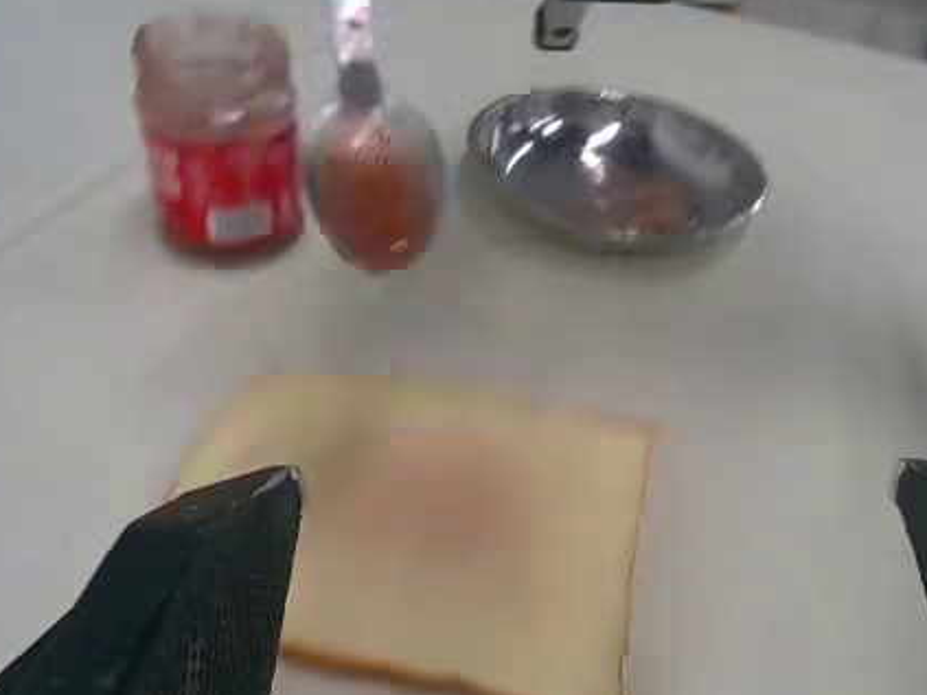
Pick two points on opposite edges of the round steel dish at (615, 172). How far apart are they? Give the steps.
True size ~ 13.5 cm
Opposite edges: (468, 145), (763, 199)
Apparent size = sqrt((763 - 468)**2 + (199 - 145)**2) = 300 px
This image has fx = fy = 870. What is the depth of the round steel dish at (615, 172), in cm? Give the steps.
Depth = focal length * true size / apparent size = 870 * 13.5 / 300 = 39.1 cm
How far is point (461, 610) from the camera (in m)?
0.228
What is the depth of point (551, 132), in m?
0.426
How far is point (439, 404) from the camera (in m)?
0.278
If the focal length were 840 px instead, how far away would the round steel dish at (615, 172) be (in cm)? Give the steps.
Depth = focal length * true size / apparent size = 840 * 13.5 / 300 = 37.8 cm
